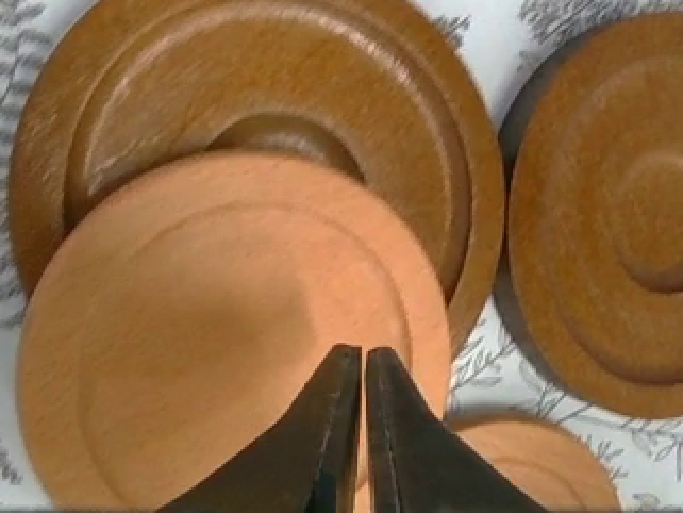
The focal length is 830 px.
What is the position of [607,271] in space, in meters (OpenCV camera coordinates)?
(0.069, 0.004, 0.212)

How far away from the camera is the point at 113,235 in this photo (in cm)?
15.6

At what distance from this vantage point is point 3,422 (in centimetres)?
16.9

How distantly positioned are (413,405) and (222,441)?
0.068m

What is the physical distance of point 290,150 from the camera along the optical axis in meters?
0.181

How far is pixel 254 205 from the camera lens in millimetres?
165

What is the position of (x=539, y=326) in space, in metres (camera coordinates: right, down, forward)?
(0.049, 0.017, 0.204)

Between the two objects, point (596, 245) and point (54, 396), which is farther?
point (596, 245)

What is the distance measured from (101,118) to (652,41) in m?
0.139

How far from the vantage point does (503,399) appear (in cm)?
21.4

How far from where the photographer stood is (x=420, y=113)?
0.190 meters

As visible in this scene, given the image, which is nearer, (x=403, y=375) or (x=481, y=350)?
(x=403, y=375)

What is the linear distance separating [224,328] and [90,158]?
0.042 m

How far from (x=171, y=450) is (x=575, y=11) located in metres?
0.149

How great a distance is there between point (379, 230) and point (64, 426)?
0.239ft

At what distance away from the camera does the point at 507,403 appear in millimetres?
215

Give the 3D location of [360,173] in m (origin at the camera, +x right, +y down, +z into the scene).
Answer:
(0.004, -0.019, 0.187)

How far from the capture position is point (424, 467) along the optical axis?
8.9 cm

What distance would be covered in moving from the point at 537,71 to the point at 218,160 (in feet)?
0.302

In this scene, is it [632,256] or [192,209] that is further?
[632,256]

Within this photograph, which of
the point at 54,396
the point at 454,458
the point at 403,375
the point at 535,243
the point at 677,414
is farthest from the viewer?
the point at 677,414

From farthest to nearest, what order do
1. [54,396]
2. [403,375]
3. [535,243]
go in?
[535,243]
[54,396]
[403,375]

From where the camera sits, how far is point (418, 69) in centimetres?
18.7
